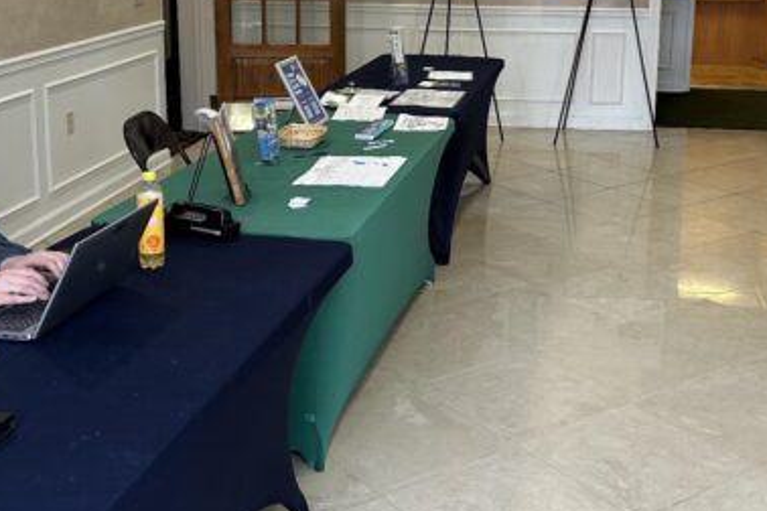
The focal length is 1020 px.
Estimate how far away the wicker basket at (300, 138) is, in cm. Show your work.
Endpoints: (279, 134), (326, 135)
Actual span ≈ 16.7 cm
Span in the image = √((326 - 279)² + (135 - 134)²) = 47 px
Depth = focal length · actual span / span in the image = 1020 · 16.7 / 47 = 362.4 cm
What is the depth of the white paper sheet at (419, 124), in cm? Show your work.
Endpoints: (395, 122), (450, 125)
Actual span ≈ 22.3 cm
Span in the image = √((450 - 395)² + (125 - 122)²) = 55 px
Depth = focal length · actual span / span in the image = 1020 · 22.3 / 55 = 413.6 cm
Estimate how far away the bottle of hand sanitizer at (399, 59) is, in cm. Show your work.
Endpoints: (395, 28), (402, 89)
Actual span ≈ 30.7 cm
Span in the image = √((402 - 395)² + (89 - 28)²) = 61 px
Depth = focal length · actual span / span in the image = 1020 · 30.7 / 61 = 513.3 cm
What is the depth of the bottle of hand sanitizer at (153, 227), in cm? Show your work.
Endpoints: (150, 170), (151, 269)
Actual span ≈ 22.6 cm
Span in the image = √((151 - 150)² + (269 - 170)²) = 99 px
Depth = focal length · actual span / span in the image = 1020 · 22.6 / 99 = 232.8 cm
